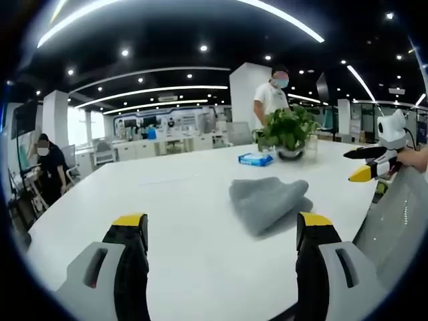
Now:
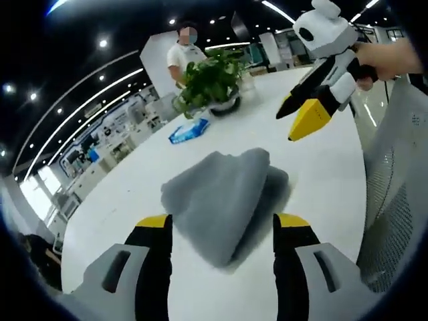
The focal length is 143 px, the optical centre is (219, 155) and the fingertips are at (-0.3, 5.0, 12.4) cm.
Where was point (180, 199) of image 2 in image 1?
[244, 192]
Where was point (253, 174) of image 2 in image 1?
[294, 194]
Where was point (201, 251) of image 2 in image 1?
[246, 222]
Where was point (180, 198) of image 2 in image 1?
[244, 191]
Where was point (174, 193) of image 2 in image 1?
[242, 187]
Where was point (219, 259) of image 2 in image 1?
[254, 231]
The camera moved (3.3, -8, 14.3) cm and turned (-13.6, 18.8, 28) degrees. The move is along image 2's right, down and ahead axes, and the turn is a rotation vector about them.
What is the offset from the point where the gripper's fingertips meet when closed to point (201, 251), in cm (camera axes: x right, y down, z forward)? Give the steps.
In image 1: (246, 222)
Lens distortion: too large to triangulate
Estimated depth ~ 15.8 cm
Right of the camera ~ -2.4 cm
Down from the camera ~ 12.7 cm
From the fingertips = (right, down, depth) - fingertips = (-2.4, 12.7, 15.8) - (-0.3, 5.0, 12.4) = (-2.1, 7.7, 3.4) cm
Would the fingertips close on that exact spot? no
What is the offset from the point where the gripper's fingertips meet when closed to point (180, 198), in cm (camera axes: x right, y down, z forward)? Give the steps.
In image 1: (244, 191)
Lens distortion: too large to triangulate
Estimated depth ~ 23.8 cm
Right of the camera ~ -7.0 cm
Down from the camera ~ 7.7 cm
From the fingertips = (right, down, depth) - fingertips = (-7.0, 7.7, 23.8) - (-0.3, 5.0, 12.4) = (-6.7, 2.7, 11.4) cm
Would the fingertips close on that exact spot? no
